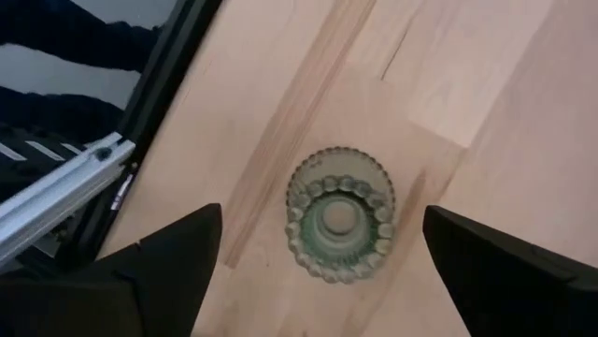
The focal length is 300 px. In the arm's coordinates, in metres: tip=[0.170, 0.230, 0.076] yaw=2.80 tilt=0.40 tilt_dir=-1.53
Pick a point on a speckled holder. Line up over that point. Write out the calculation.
Speckled holder: at (346, 197)
Spot straight below the gripper: (333, 205)
Error right in the image ≈ 0.007 m
Error up in the image ≈ 0.004 m
Image right, in the arm's axes = (cos(yaw), sin(yaw)) = (cos(2.80), sin(2.80)) = (-0.942, 0.335)
Image up, in the arm's axes = (-sin(yaw), cos(yaw)) = (-0.335, -0.942)
Move = error right × image right + error up × image up = 0.007 × (-0.942, 0.335) + 0.004 × (-0.335, -0.942) = (-0.008, -0.001) m
Goal = tip + move = (0.170, 0.230) + (-0.008, -0.001) = (0.162, 0.229) m
Distance to move = √((-0.008)² + (-0.001)²) = 0.008 m
Lined up before moving (within 0.02 m)? 0.008 < 0.02, so yes
